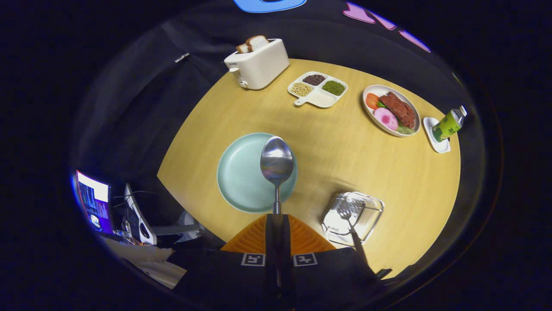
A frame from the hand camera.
Tell me the distance from the viewpoint to the point at (236, 176). I need it in m. No need to be exact. Answer: Around 0.33 m.
Less than 0.2 m between the lens and the metal spoon at (276, 164)? Answer: Yep.
How far off is the pale green plate at (239, 177) from the round table at (345, 151)? I need it in m. No need to be exact. Answer: Around 0.26 m.
What distance separates the white toaster at (258, 64) from the metal spoon at (276, 164)? I need it in m. No need to be exact. Answer: Around 0.37 m.
Distance of the white toaster at (258, 64) from the lens? I need it in m. No need to be exact. Answer: Around 0.31 m.
How far is the point at (311, 149) located from the point at (189, 228)? I need it in m. No need to be exact. Answer: Around 1.40 m.
For this image, determine the depth of the round table at (345, 151). I need it in m. No need to be exact. Answer: Around 0.30 m.
